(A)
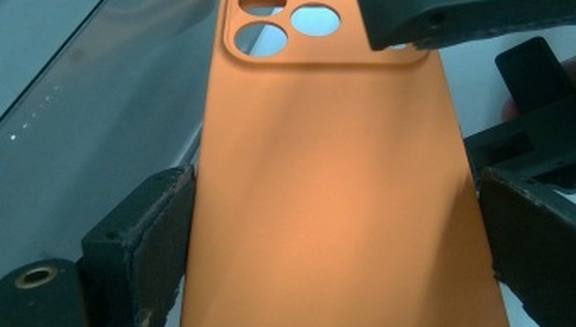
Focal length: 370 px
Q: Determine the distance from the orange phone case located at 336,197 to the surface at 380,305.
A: approximately 25 mm
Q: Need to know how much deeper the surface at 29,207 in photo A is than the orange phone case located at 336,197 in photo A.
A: approximately 74 mm
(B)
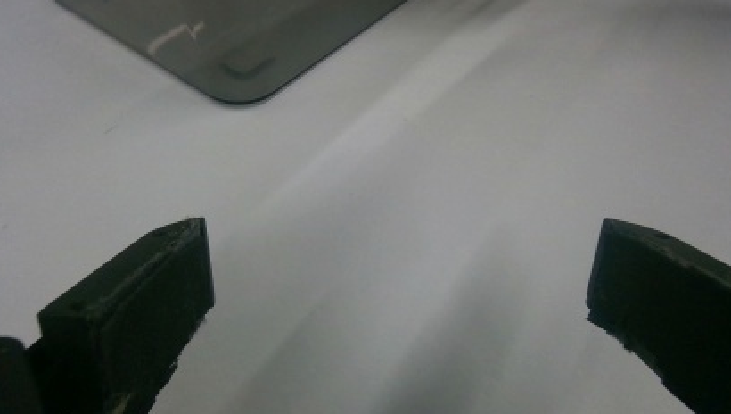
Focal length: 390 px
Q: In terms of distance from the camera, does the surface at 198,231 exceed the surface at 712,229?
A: no
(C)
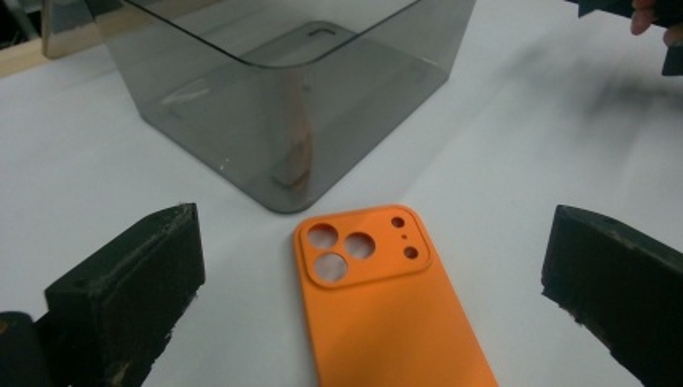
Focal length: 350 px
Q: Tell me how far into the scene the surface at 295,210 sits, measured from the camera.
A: approximately 207 mm
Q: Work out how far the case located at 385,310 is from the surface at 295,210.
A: approximately 79 mm
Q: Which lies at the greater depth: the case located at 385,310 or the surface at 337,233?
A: the surface at 337,233
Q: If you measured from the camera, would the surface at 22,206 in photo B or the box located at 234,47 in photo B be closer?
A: the surface at 22,206 in photo B
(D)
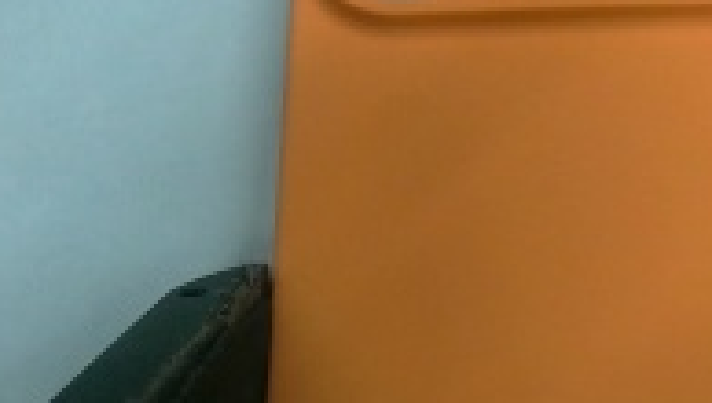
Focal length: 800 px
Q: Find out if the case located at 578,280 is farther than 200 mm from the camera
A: no
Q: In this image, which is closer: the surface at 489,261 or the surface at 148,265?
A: the surface at 489,261
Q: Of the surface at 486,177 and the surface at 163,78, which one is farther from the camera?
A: the surface at 163,78
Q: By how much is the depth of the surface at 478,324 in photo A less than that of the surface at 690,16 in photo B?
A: 190 mm
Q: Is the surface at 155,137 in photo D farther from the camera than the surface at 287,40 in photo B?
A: no
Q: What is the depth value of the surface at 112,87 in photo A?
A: approximately 185 mm
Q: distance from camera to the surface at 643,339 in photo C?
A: approximately 64 mm
